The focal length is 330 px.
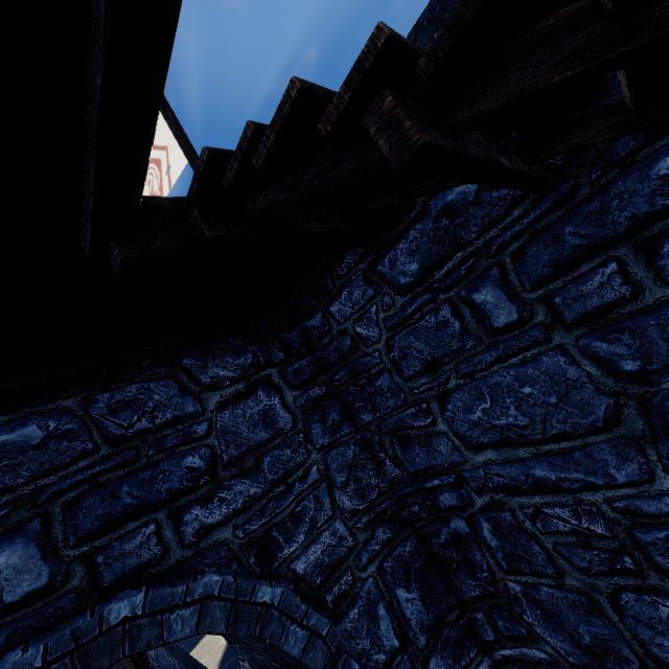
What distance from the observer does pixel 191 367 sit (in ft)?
10.1

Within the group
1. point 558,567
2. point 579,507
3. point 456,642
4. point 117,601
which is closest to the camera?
point 117,601

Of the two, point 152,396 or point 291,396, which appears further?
point 291,396

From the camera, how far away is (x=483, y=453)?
9.45ft

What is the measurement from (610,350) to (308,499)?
104 inches

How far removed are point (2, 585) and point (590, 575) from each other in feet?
12.8

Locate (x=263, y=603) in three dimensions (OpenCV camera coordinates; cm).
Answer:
(-52, 198, 246)

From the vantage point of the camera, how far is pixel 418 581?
3.33 meters

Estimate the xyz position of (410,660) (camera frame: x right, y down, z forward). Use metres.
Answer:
(0.67, 2.87, 2.95)

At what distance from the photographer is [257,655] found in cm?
319

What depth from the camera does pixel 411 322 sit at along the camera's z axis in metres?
3.02

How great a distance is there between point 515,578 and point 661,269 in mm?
2787

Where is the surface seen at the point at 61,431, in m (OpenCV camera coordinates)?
(-1.92, 0.68, 2.35)

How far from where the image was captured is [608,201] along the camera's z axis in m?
1.93

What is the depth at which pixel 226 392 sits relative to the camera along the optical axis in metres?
3.16

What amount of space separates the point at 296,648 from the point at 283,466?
1.28 meters

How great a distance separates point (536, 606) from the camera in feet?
9.59

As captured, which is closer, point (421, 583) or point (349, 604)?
point (349, 604)

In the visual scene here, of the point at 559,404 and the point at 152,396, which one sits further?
the point at 152,396

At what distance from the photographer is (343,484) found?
3393 millimetres

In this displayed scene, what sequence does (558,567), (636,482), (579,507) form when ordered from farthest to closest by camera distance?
(558,567), (579,507), (636,482)

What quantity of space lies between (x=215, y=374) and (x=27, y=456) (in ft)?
4.57

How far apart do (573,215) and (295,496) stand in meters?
3.04
